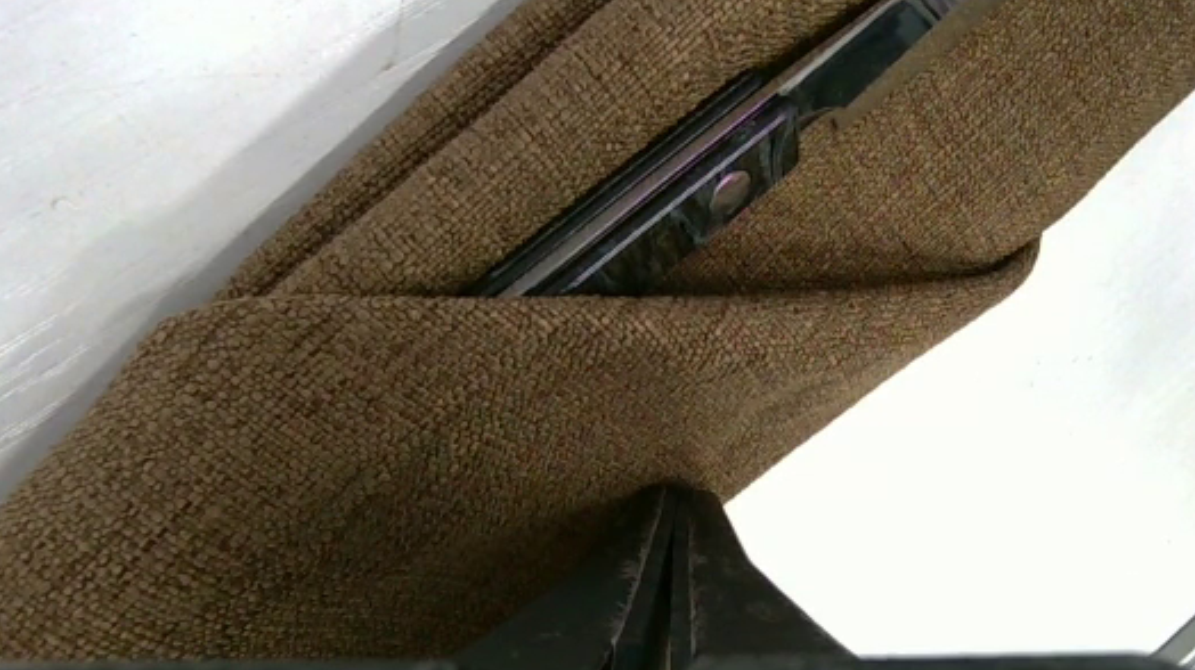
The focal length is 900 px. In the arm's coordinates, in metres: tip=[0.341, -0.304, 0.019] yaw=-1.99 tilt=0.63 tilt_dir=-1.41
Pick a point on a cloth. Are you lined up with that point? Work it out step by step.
Cloth: pixel (347, 459)
Going straight down, the gripper lands at: (658, 480)
Error right in the picture: about -0.048 m
Error up in the picture: about 0.032 m
Picture right, in the arm's axes = (cos(yaw), sin(yaw)) = (cos(-1.99), sin(-1.99)) = (-0.407, -0.913)
Picture up, in the arm's axes = (-sin(yaw), cos(yaw)) = (0.913, -0.407)
Move = error right * picture right + error up * picture up = -0.048 * (-0.407, -0.913) + 0.032 * (0.913, -0.407) = (0.049, 0.031) m
Target = tip + move = (0.341, -0.304) + (0.049, 0.031) = (0.390, -0.273) m
Length of the move = sqrt(0.049^2 + 0.031^2) = 0.058 m
Lined up (within 0.02 m)? 0.058 >= 0.02, so no
